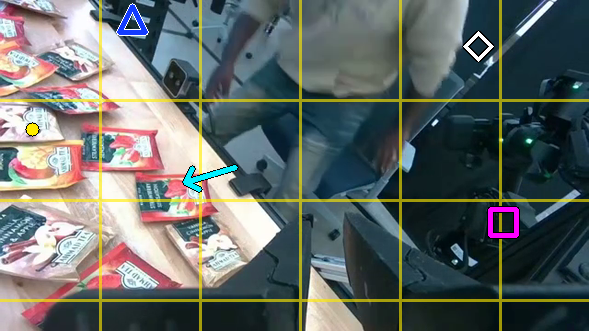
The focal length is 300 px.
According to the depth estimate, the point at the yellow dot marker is 27.5 cm from the camera.
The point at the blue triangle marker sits 73.0 cm from the camera.
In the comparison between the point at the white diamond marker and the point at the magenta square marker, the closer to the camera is the point at the magenta square marker.
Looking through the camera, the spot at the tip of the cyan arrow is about 32.3 cm away.
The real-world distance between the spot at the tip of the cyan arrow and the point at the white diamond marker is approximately 124.4 cm.
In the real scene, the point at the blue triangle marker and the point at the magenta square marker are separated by 88.5 cm, point to point.
